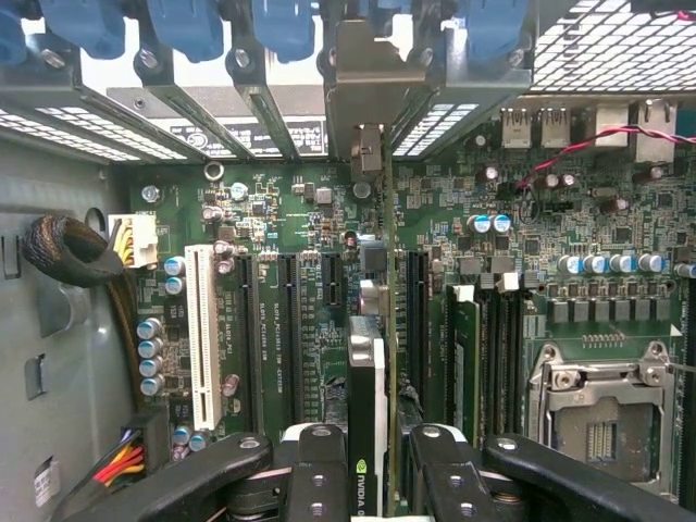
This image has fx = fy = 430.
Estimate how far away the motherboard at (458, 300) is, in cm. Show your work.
True size ≈ 27.4 cm
Opposite edges: (137, 275), (685, 318)
Apparent size = √((685 − 137)² + (318 − 275)²) = 550 px
Depth = focal length × true size / apparent size = 430 × 27.4 / 550 = 21.4 cm
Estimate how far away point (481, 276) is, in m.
0.195
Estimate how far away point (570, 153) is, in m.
0.199
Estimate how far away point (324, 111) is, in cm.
12.2
